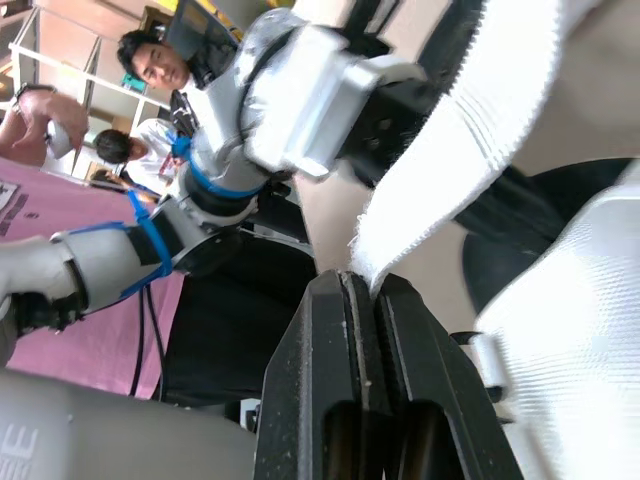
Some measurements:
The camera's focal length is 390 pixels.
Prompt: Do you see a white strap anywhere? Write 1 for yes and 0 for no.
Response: 1

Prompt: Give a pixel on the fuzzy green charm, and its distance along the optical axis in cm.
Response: Not visible

